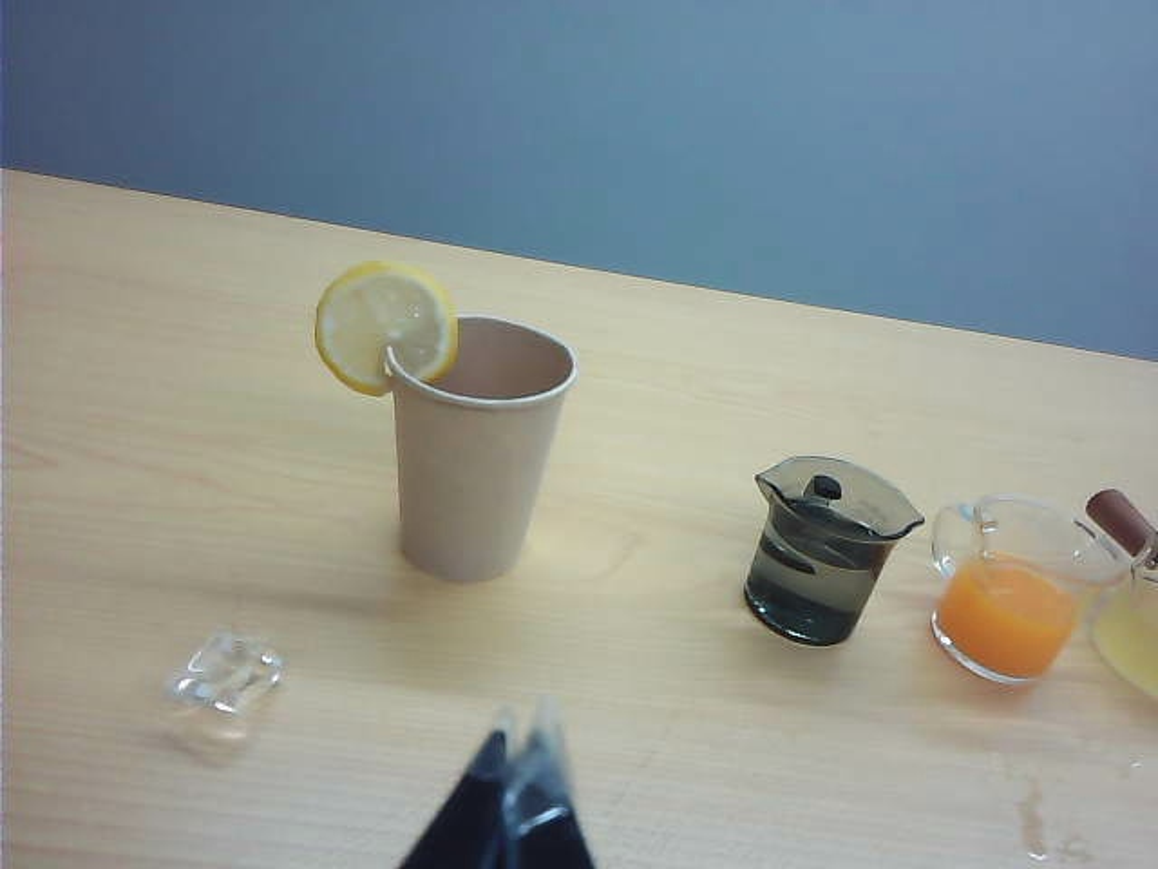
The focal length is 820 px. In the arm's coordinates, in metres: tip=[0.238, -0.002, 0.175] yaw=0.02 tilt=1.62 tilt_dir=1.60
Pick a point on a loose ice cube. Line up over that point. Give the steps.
Loose ice cube: at (223, 676)
Going straight down, the gripper lands: below the image
Offset right in the image ≈ -0.101 m
Offset up in the image ≈ 0.146 m
Image right, in the arm's axes = (cos(yaw), sin(yaw)) = (cos(0.02), sin(0.02)) = (1.000, 0.020)
Image up, in the arm's axes = (-sin(yaw), cos(yaw)) = (-0.020, 1.000)
Move = offset right × image right + offset up × image up = -0.101 × (1.000, 0.020) + 0.146 × (-0.020, 1.000) = (-0.104, 0.144) m
New position = tip + move = (0.238, -0.002) + (-0.104, 0.144) = (0.134, 0.142) m
Length of the move = √((-0.104)² + 0.144²) = 0.178 m
Lined up before moving (within 0.02 m)? 0.178 ≥ 0.02, so no
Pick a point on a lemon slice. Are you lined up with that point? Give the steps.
Lemon slice: at (384, 324)
Going straight down, the gripper lands: below the image
Offset right in the image ≈ -0.068 m
Offset up in the image ≈ 0.222 m
Image right, in the arm's axes = (cos(yaw), sin(yaw)) = (cos(0.02), sin(0.02)) = (1.000, 0.020)
Image up, in the arm's axes = (-sin(yaw), cos(yaw)) = (-0.020, 1.000)
Move = offset right × image right + offset up × image up = -0.068 × (1.000, 0.020) + 0.222 × (-0.020, 1.000) = (-0.072, 0.221) m
New position = tip + move = (0.238, -0.002) + (-0.072, 0.221) = (0.166, 0.219) m
Length of the move = √((-0.072)² + 0.221²) = 0.232 m
Lined up (within 0.02 m)? 0.232 ≥ 0.02, so no
